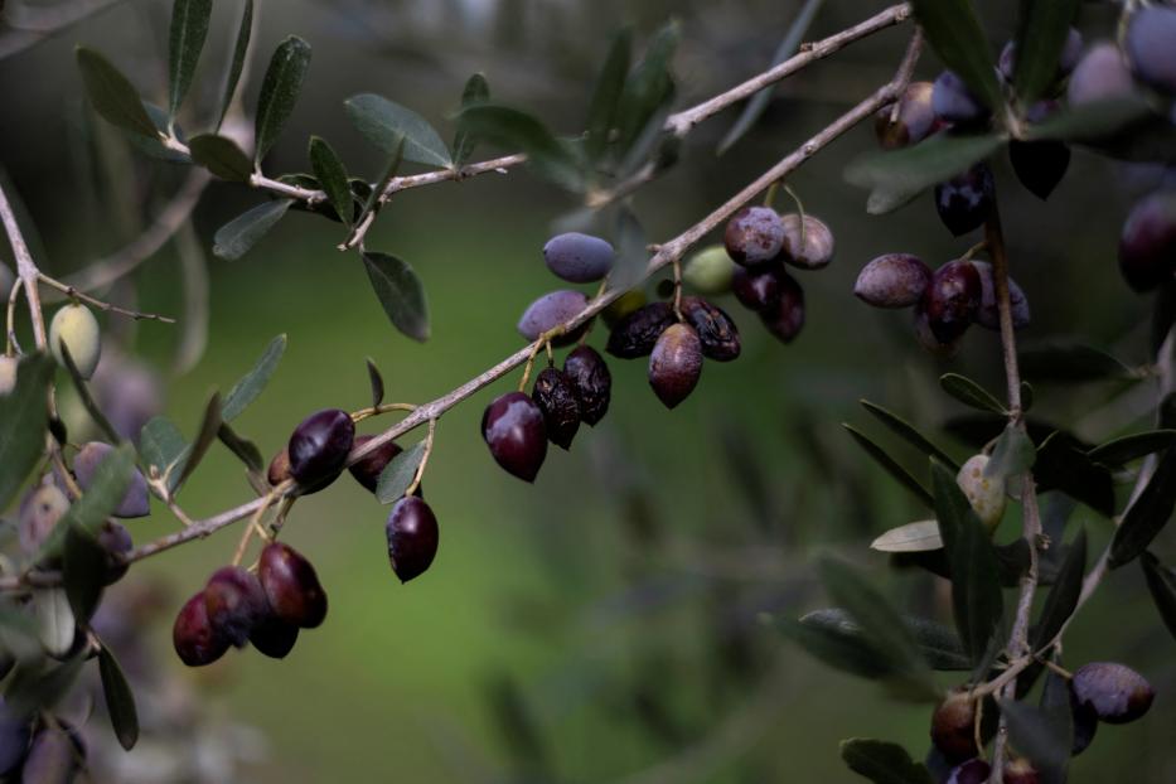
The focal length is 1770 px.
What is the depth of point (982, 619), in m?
0.415
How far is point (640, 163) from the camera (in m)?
0.430
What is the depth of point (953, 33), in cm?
39.8
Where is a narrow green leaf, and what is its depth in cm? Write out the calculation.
Pixel: (967, 564)
Opposite edges: (939, 463), (982, 657)
Apparent size = sqrt((982 - 939)^2 + (657 - 463)^2) = 199 px
Actual size ≈ 4.6 cm
Depth = focal length * actual size / apparent size = 1770 * 4.6 / 199 = 40.9 cm
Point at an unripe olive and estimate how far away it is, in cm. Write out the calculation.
Pixel: (1150, 241)
Opposite edges: (1140, 290), (1160, 190)
Apparent size = sqrt((1160 - 1140)^2 + (290 - 190)^2) = 102 px
Actual size ≈ 2.3 cm
Depth = focal length * actual size / apparent size = 1770 * 2.3 / 102 = 39.9 cm
